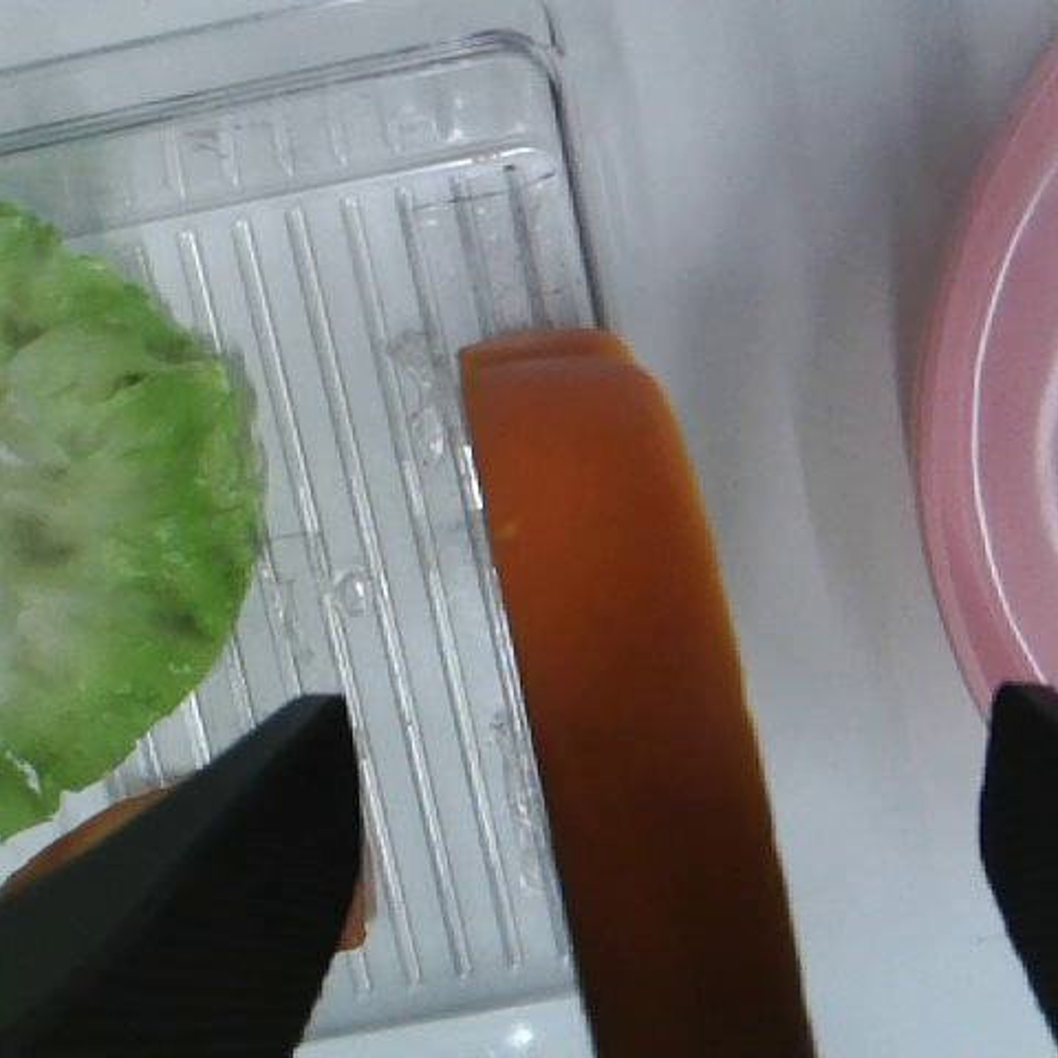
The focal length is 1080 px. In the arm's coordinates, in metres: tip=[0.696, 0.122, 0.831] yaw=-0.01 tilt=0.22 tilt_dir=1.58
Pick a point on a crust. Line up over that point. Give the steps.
Crust: at (627, 662)
Where the gripper would land: (665, 767)
Error right in the picture ≈ -0.004 m
Error up in the picture ≈ 0.022 m
Picture right, in the arm's axes = (cos(yaw), sin(yaw)) = (cos(-0.01), sin(-0.01)) = (1.000, -0.010)
Picture up, in the arm's axes = (-sin(yaw), cos(yaw)) = (0.010, 1.000)
Move = error right × picture right + error up × picture up = -0.004 × (1.000, -0.010) + 0.022 × (0.010, 1.000) = (-0.004, 0.022) m
Target = tip + move = (0.696, 0.122) + (-0.004, 0.022) = (0.692, 0.144) m
Length of the move = √((-0.004)² + 0.022²) = 0.022 m
Lined up to begin with (within 0.02 m)? 0.022 ≥ 0.02, so no
